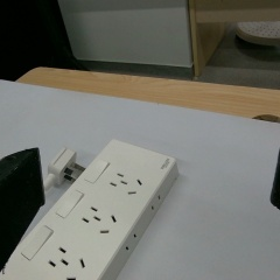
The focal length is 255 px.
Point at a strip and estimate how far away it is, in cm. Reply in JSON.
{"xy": [91, 224], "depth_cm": 22.5}
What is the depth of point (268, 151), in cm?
27.4
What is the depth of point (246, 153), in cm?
27.7
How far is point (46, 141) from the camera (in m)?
0.369
